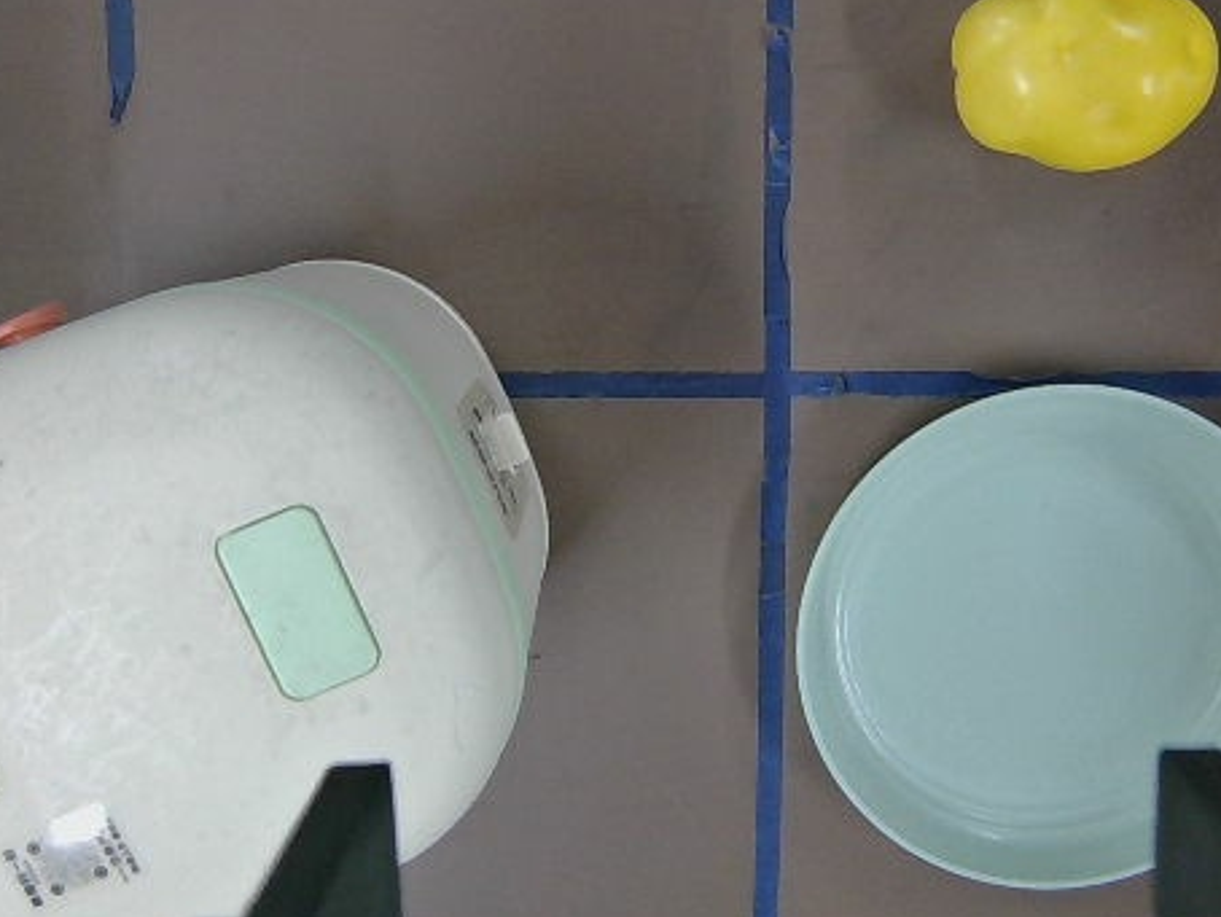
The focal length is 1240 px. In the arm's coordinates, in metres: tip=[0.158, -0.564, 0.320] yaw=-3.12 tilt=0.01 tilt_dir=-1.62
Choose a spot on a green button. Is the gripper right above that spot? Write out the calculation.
Green button: at (283, 571)
Going straight down, the gripper lands at: (708, 411)
Error right in the picture ≈ -0.106 m
Error up in the picture ≈ -0.009 m
Picture right, in the arm's axes = (cos(yaw), sin(yaw)) = (cos(-3.12), sin(-3.12)) = (-1.000, -0.022)
Picture up, in the arm's axes = (-sin(yaw), cos(yaw)) = (0.022, -1.000)
Move = error right × picture right + error up × picture up = -0.106 × (-1.000, -0.022) + (-0.009) × (0.022, -1.000) = (0.106, 0.011) m
Target = tip + move = (0.158, -0.564) + (0.106, 0.011) = (0.264, -0.553) m
Distance to move = √(0.106² + 0.011²) = 0.107 m
Lined up (within 0.02 m)? 0.107 ≥ 0.02, so no
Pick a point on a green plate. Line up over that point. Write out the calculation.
Green plate: at (1066, 587)
Going straight down, the gripper lands at: (708, 411)
Error right in the picture ≈ 0.141 m
Error up in the picture ≈ -0.072 m
Picture right, in the arm's axes = (cos(yaw), sin(yaw)) = (cos(-3.12), sin(-3.12)) = (-1.000, -0.022)
Picture up, in the arm's axes = (-sin(yaw), cos(yaw)) = (0.022, -1.000)
Move = error right × picture right + error up × picture up = 0.141 × (-1.000, -0.022) + (-0.072) × (0.022, -1.000) = (-0.143, 0.069) m
Target = tip + move = (0.158, -0.564) + (-0.143, 0.069) = (0.015, -0.495) m
Distance to move = √((-0.143)² + 0.069²) = 0.159 m
Lined up before moving (within 0.02 m)? 0.159 ≥ 0.02, so no
